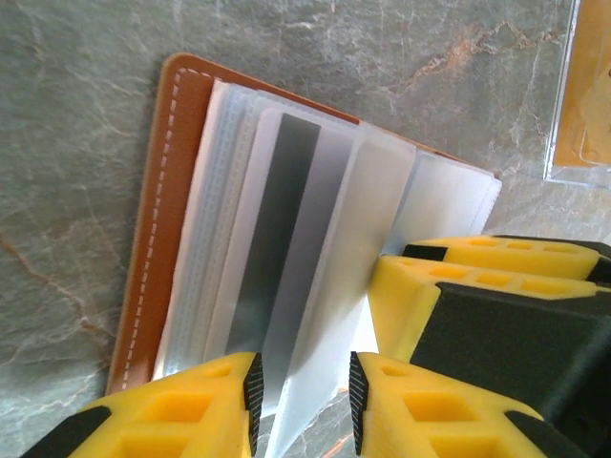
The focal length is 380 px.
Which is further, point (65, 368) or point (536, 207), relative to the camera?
point (536, 207)

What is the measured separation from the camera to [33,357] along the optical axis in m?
0.08

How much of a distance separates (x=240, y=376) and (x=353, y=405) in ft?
0.10

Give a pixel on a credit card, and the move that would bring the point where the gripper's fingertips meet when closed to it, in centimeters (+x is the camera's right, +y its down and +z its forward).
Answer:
[287, 239], offset (-0.5, -3.2, 0.9)

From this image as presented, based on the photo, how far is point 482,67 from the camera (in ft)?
0.49

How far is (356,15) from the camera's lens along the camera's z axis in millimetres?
106

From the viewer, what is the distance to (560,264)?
4.62 inches

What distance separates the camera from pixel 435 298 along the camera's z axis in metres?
0.10

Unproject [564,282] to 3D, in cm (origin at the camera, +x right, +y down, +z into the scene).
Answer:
(6.8, 1.4, 9.5)

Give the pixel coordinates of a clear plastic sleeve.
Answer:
[584, 86]

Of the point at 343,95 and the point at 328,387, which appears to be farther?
the point at 328,387

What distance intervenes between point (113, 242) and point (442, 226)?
0.12 m

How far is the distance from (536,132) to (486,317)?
6.00 inches

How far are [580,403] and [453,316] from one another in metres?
0.03

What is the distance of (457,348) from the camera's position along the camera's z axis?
3.67 inches

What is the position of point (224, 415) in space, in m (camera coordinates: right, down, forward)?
(-0.012, 0.030, 0.061)

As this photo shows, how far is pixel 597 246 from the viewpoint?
0.414ft

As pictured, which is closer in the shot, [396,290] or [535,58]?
[396,290]

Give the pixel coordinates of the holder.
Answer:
(160,219)

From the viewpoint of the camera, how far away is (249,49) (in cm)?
9.0
